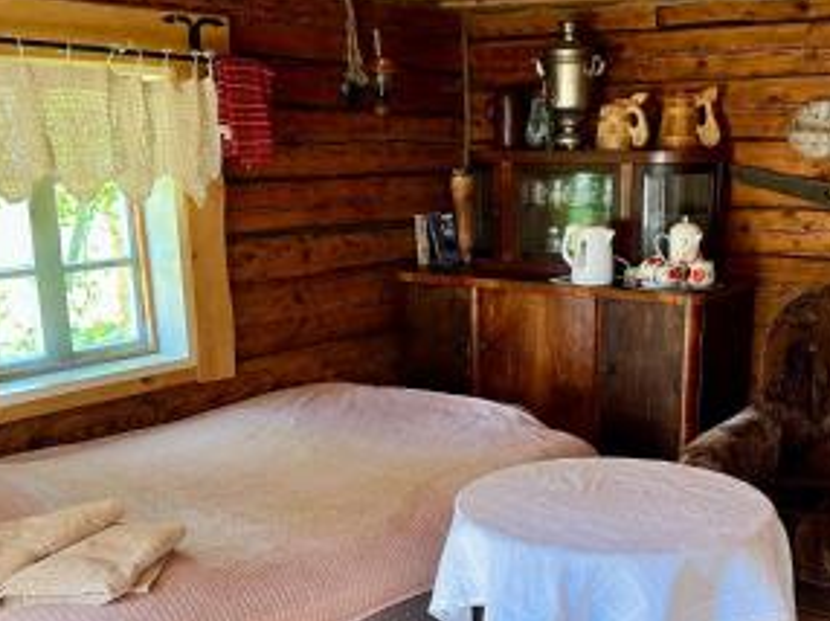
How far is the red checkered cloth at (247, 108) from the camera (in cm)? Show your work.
Endpoints: (241, 57), (254, 171)
Actual span: about 37.9 cm
Apparent span = sqrt((254 - 241)^2 + (171 - 57)^2) = 115 px
Focal length: about 1080 px
Distance = focal length * actual span / apparent span = 1080 * 37.9 / 115 = 355.9 cm
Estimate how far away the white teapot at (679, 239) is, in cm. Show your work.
Endpoints: (682, 215), (682, 264)
Actual span: about 17.7 cm
Apparent span = 264 - 215 = 49 px
Distance = focal length * actual span / apparent span = 1080 * 17.7 / 49 = 390.1 cm
